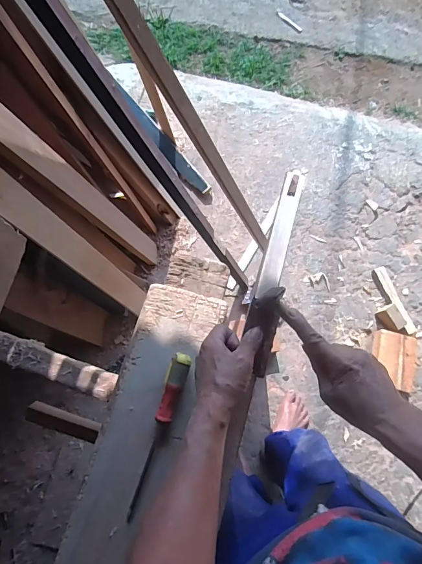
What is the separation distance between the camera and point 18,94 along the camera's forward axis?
79.0cm

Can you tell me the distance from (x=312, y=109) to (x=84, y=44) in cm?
127.7

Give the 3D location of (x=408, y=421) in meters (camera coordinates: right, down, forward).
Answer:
(0.210, 0.148, 0.387)

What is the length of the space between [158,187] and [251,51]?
1.079 meters

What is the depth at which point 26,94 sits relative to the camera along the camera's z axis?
0.799m

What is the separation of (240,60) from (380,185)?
37.03 inches

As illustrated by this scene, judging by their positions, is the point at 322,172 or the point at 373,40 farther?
the point at 373,40

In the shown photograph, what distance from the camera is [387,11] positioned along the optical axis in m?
2.018

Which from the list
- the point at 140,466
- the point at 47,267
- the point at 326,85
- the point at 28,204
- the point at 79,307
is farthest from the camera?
the point at 326,85

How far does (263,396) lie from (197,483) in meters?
0.930

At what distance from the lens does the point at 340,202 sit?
147.7 centimetres

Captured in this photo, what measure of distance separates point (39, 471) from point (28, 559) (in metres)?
0.226

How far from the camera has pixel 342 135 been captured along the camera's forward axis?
1.574m

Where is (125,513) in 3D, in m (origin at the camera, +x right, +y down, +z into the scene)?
(-0.122, 0.330, 0.521)

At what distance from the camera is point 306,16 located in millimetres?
1892

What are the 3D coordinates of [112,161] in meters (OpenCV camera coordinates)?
(-0.284, -0.347, 1.049)

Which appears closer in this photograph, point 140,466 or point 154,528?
point 154,528

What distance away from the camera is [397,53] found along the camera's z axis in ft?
6.051

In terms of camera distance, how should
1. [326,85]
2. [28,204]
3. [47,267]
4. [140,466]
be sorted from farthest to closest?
[326,85] → [47,267] → [28,204] → [140,466]

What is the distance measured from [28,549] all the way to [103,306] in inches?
28.59

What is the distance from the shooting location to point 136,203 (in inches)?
47.96

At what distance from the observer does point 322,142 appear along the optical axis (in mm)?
1559
